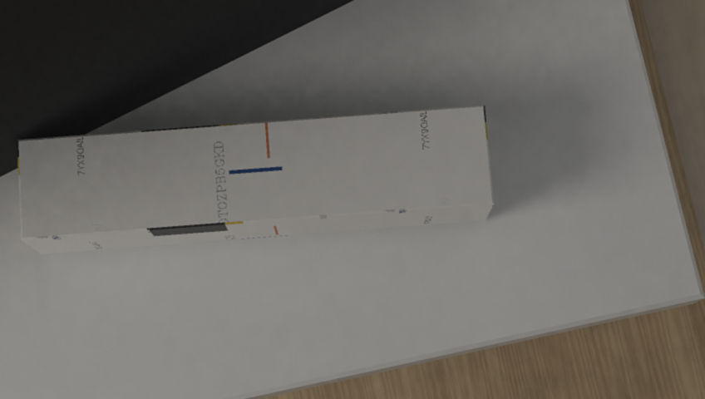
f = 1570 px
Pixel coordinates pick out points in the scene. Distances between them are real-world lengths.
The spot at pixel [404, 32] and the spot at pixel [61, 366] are 8 inches apart.
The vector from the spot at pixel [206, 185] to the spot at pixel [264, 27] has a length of 3 inches.
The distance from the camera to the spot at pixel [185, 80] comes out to 28 inches.
